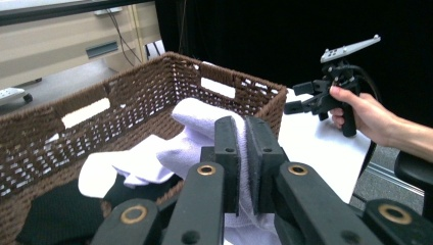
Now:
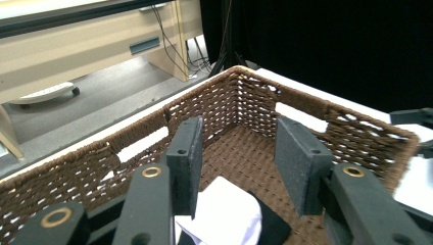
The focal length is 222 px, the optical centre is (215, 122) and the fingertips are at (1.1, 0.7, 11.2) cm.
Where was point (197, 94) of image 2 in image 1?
[134, 72]
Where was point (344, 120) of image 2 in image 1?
[245, 85]
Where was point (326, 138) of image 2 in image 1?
[236, 101]
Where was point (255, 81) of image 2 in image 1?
[184, 62]
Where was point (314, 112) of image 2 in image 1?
[225, 82]
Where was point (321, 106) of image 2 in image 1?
[229, 75]
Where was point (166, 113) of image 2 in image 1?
[106, 87]
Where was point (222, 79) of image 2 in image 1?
[156, 61]
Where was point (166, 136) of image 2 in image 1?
[108, 107]
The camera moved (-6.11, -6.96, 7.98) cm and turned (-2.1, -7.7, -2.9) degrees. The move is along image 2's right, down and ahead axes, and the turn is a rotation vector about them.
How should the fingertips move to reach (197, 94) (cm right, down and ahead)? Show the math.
Match in image 1: (134, 72)
Lens distortion: small
Corrected for the turn = (134, 72) rotated by (2.1, 7.7, 2.9) degrees = (169, 62)
Shift in y = 62 - 94 = -32 px
Pixels from centre = 62 - 122 = -60 px
Depth = (focal length · move down - pixels from centre · move ahead) / shift = (222 · (-6.96) - (-60) · 7.98) / (-32) = (-1545.12 - (-478.8)) / (-32) = -1066.32 / (-32) = 33.3 cm
Right of the camera = (x - centre x) · depth / focal length = (197 - 215) · 33.3 / 222 = -2.7 cm
Down from the camera = (y - centre y) · depth / focal length = (94 - 122) · 33.3 / 222 = -4.2 cm
Offset = (right, down, depth) - fingertips = (-2.7, -4.2, 33.3) - (1.1, 0.7, 11.2) = (-3.8, -4.9, 22.1) cm
If I closed now, would that point be between the fingertips? no
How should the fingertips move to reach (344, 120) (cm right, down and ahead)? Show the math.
Match in image 1: (245, 85)
Lens distortion: small
Corrected for the turn = (245, 85) rotated by (2.1, 7.7, 2.9) degrees = (279, 78)
Shift in x = 279 - 344 = -65 px
Pixels from centre = 279 - 215 = 64 px
Depth = (focal length · move right - pixels from centre · move ahead) / shift = (222 · (-6.11) - 64 · 7.98) / (-65) = (-1356.42 - 510.72) / (-65) = -1867.14 / (-65) = 28.7 cm
Right of the camera ≈ 16.8 cm
Down from the camera ≈ -0.1 cm
Offset = (right, down, depth) - fingertips = (16.8, -0.1, 28.7) - (1.1, 0.7, 11.2) = (15.7, -0.8, 17.5) cm
If I closed now, would that point be between the fingertips? no
